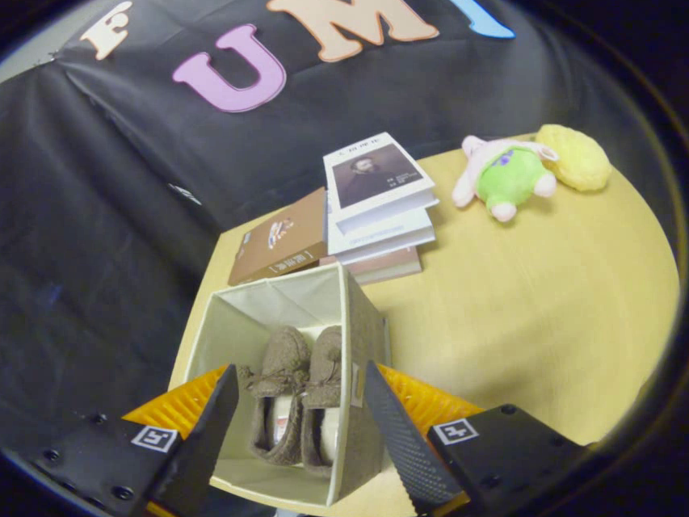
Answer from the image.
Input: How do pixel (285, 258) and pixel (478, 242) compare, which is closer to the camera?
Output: pixel (478, 242)
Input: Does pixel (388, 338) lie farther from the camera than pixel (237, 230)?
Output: no
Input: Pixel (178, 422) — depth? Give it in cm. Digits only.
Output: 6.8
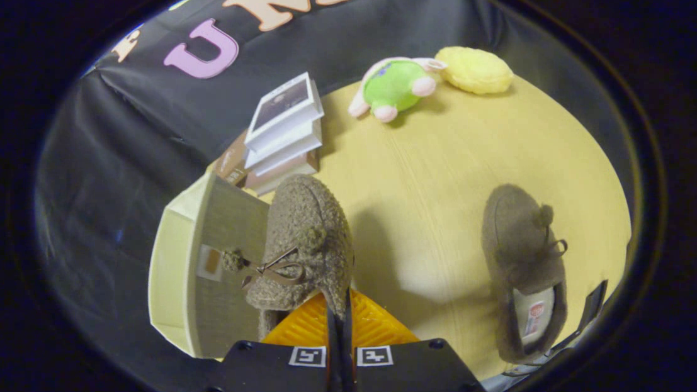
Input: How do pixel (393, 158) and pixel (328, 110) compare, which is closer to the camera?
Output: pixel (393, 158)
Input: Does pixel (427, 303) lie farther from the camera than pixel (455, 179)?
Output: no
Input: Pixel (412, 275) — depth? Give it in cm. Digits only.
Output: 23.1
